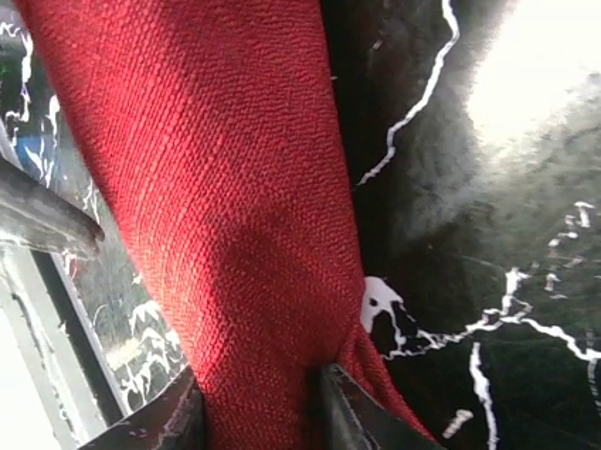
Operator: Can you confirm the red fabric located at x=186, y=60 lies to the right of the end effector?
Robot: no
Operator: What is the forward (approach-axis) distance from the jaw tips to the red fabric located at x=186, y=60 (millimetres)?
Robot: 17 millimetres
